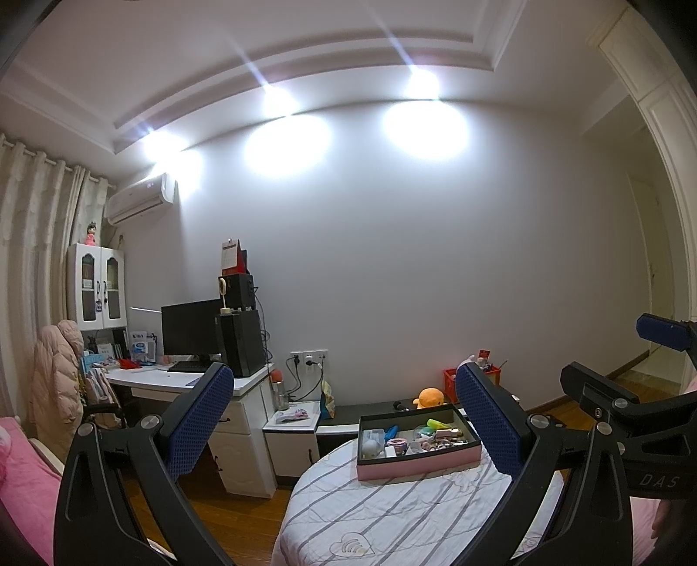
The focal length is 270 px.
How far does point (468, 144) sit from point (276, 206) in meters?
1.493

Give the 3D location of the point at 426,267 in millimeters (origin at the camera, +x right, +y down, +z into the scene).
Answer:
(529, -124, 1638)

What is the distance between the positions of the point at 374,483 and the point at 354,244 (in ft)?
4.602

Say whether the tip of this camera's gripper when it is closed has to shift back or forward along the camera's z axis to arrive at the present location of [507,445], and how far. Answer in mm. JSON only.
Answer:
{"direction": "back", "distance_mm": 65}

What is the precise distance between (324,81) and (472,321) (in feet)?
6.280

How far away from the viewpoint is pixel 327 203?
1.708 m

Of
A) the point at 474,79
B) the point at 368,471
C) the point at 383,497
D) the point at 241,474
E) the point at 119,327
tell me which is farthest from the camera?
the point at 119,327

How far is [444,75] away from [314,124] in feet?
3.486

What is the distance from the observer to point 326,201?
1710 millimetres

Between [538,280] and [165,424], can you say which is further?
[538,280]

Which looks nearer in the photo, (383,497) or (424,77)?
(383,497)

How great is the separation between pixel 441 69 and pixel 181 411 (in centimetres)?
214.5

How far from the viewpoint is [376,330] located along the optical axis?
1646 mm

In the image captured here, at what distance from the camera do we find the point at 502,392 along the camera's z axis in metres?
0.082

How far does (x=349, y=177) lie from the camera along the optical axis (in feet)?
5.597

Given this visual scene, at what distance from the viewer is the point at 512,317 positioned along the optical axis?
157.3 centimetres

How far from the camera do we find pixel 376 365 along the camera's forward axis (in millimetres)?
1636

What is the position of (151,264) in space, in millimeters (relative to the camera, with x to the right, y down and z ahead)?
(-1596, -183, 1834)

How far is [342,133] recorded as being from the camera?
173.0cm

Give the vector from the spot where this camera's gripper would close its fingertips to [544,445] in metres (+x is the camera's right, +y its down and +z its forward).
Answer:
(0.061, 0.013, -0.078)

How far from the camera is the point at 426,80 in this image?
1.463 m

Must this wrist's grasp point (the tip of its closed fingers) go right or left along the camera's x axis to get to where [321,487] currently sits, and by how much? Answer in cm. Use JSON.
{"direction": "left", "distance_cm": 4.5}

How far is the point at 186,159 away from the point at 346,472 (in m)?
2.454

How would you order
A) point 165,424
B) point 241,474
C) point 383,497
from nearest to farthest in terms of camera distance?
point 165,424
point 383,497
point 241,474

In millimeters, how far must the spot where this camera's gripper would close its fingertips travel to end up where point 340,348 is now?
1570

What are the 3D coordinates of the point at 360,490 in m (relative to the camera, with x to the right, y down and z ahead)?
(0.038, 0.418, 0.433)
